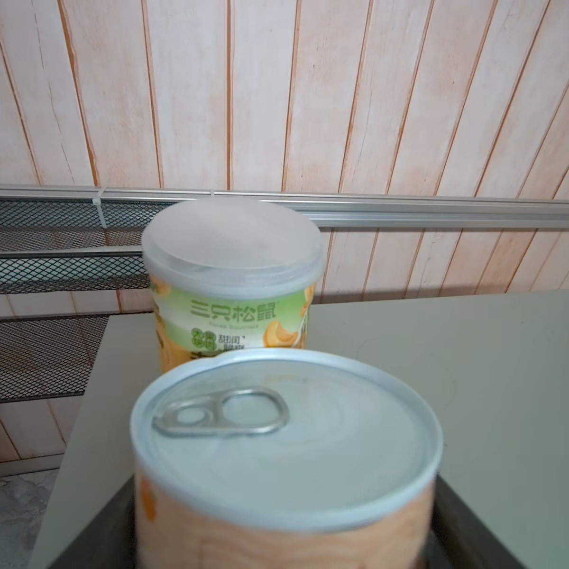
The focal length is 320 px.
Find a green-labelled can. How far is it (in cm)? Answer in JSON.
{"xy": [233, 295], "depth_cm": 10.8}
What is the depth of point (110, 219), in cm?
31.4
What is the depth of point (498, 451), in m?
0.16
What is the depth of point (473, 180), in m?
0.44
